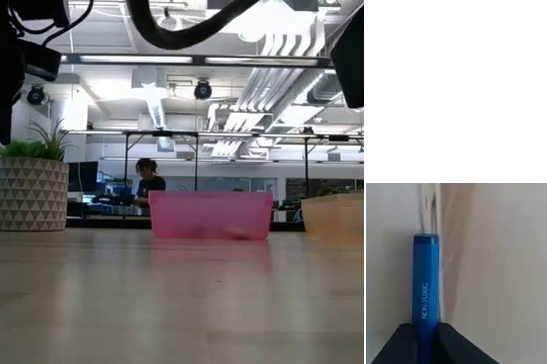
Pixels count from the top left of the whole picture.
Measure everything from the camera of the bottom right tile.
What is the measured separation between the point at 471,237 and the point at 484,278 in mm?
12

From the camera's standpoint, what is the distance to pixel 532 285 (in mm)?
94

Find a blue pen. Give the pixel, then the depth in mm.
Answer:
(426, 303), 88 mm

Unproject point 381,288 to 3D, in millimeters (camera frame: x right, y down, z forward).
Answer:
(-20, 4, 88)

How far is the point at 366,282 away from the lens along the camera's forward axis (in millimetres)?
88

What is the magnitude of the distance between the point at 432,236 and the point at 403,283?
0.01 meters

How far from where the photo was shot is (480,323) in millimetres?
94

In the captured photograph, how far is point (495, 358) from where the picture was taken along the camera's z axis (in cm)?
9.8

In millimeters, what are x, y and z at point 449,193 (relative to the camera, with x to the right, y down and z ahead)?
(-2, -20, 86)

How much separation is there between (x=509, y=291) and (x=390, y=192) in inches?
1.62

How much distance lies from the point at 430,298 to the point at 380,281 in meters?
0.01

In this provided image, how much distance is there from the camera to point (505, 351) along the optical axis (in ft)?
0.32

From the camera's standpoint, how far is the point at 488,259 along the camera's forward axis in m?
0.09

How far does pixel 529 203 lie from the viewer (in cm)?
8.9

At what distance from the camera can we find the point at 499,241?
9.0 centimetres
